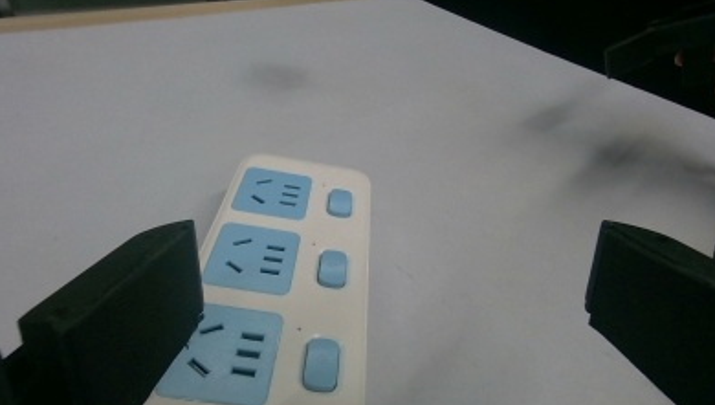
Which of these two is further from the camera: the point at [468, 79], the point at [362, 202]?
the point at [468, 79]
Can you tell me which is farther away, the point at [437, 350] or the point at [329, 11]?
the point at [329, 11]
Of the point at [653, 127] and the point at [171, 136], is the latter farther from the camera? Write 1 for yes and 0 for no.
0
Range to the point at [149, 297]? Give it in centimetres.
~7.0 centimeters
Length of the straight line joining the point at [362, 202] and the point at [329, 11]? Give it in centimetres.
~37.9 centimeters
